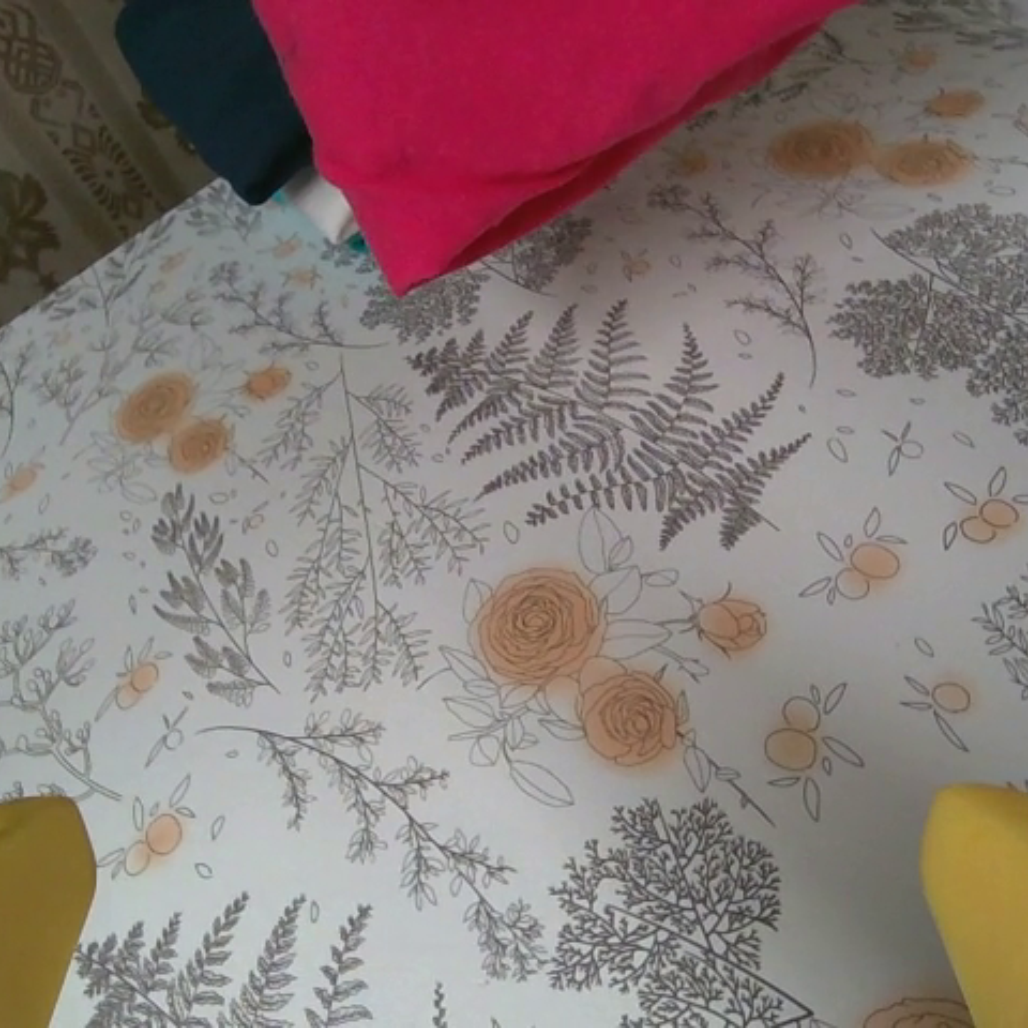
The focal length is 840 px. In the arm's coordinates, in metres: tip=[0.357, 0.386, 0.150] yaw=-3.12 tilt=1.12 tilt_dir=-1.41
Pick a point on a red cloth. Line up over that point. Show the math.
Red cloth: at (463, 118)
Spot straight below the gripper: (651, 998)
Gap right in the picture ≈ -0.011 m
Gap up in the picture ≈ 0.184 m
Picture right, in the arm's axes = (cos(yaw), sin(yaw)) = (cos(-3.12), sin(-3.12)) = (-1.000, -0.022)
Picture up, in the arm's axes = (-sin(yaw), cos(yaw)) = (0.022, -1.000)
Move = gap right × picture right + gap up × picture up = -0.011 × (-1.000, -0.022) + 0.184 × (0.022, -1.000) = (0.015, -0.184) m
Target = tip + move = (0.357, 0.386) + (0.015, -0.184) = (0.372, 0.202) m
Distance to move = √(0.015² + (-0.184)²) = 0.185 m
Lined up before the move (within 0.02 m)? 0.185 ≥ 0.02, so no
